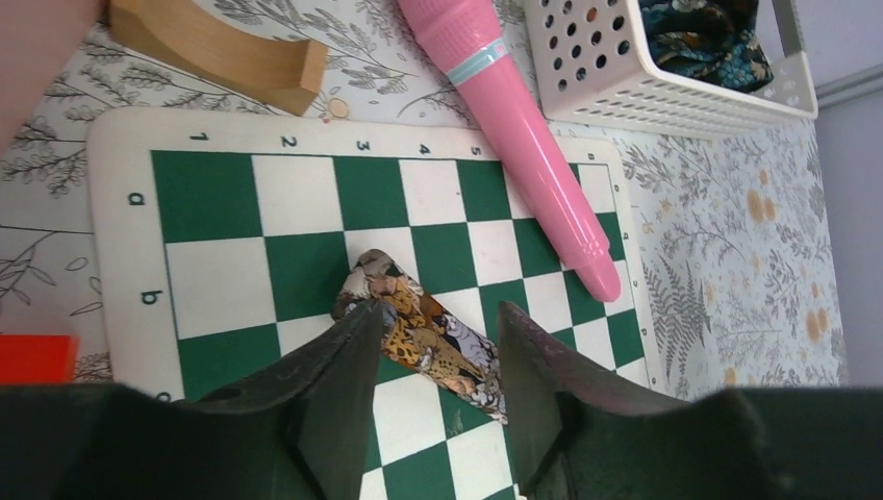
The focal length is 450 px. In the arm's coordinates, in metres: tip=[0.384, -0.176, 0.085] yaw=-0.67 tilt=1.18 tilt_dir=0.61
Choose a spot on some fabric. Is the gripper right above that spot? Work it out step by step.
Fabric: pixel (433, 344)
Where the gripper would land: (347, 322)
Offset right in the picture ~ 0.034 m
Offset up in the picture ~ -0.010 m
Picture right, in the arm's axes = (cos(yaw), sin(yaw)) = (cos(-0.67), sin(-0.67)) = (0.784, -0.621)
Picture up, in the arm's axes = (-sin(yaw), cos(yaw)) = (0.621, 0.784)
Move = offset right * picture right + offset up * picture up = 0.034 * (0.784, -0.621) + (-0.010) * (0.621, 0.784) = (0.020, -0.029) m
Target = tip + move = (0.384, -0.176) + (0.020, -0.029) = (0.404, -0.205) m
Length of the move = sqrt(0.020**2 + (-0.029)**2) = 0.035 m
Lined up (within 0.02 m)? 0.035 >= 0.02, so no
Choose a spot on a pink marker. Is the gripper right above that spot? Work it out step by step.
Pink marker: pixel (455, 25)
Where the gripper would land: (347, 322)
Offset right in the picture ~ 0.033 m
Offset up in the picture ~ 0.150 m
Picture right, in the arm's axes = (cos(yaw), sin(yaw)) = (cos(-0.67), sin(-0.67)) = (0.784, -0.621)
Picture up, in the arm's axes = (-sin(yaw), cos(yaw)) = (0.621, 0.784)
Move = offset right * picture right + offset up * picture up = 0.033 * (0.784, -0.621) + 0.150 * (0.621, 0.784) = (0.119, 0.097) m
Target = tip + move = (0.384, -0.176) + (0.119, 0.097) = (0.503, -0.079) m
Length of the move = sqrt(0.119**2 + 0.097**2) = 0.154 m
Lined up (within 0.02 m)? 0.154 >= 0.02, so no
